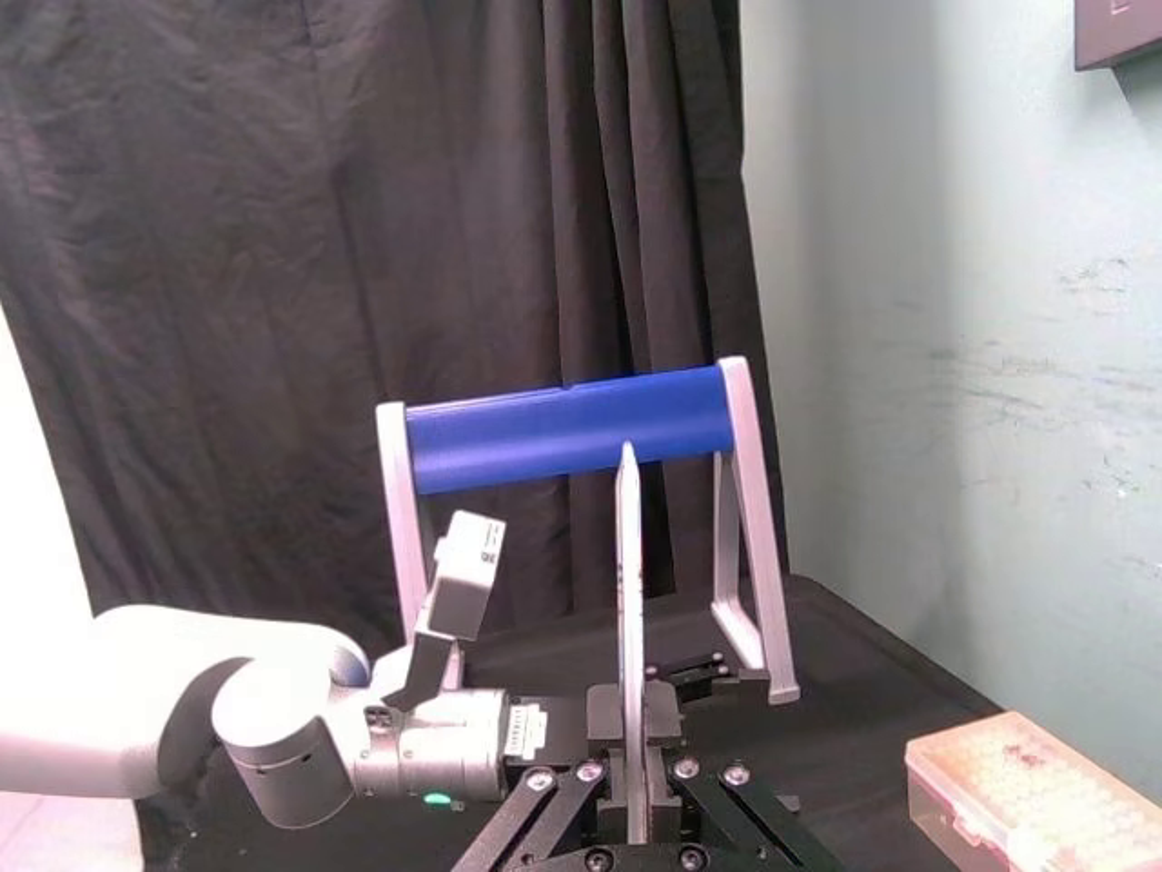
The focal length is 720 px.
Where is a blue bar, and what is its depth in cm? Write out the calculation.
Position in the image: (558, 431)
Endpoints: (410, 452), (727, 408)
Size in pixels = sqrt((727 - 410)**2 + (452 - 408)**2) = 320 px
True size ~ 25.7 cm
Depth = focal length * true size / size in pixels = 720 * 25.7 / 320 = 57.8 cm
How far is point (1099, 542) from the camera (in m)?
0.750
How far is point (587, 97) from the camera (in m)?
1.013
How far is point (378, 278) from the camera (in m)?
1.229
